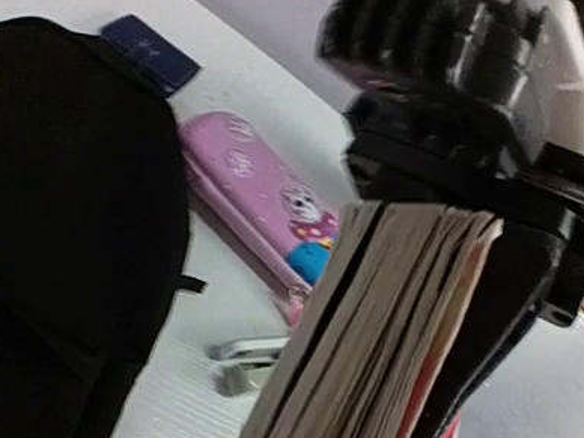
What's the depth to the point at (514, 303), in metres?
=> Around 0.119 m.
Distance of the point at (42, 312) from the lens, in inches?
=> It's about 10.8 in away.
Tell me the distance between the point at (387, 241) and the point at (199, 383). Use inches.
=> Looks like 12.2 in.
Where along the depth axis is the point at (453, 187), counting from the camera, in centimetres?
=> The camera is 13.2 cm from the point at (453, 187).
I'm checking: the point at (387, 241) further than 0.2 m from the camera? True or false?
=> False.
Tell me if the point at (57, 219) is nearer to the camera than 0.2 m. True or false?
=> False.
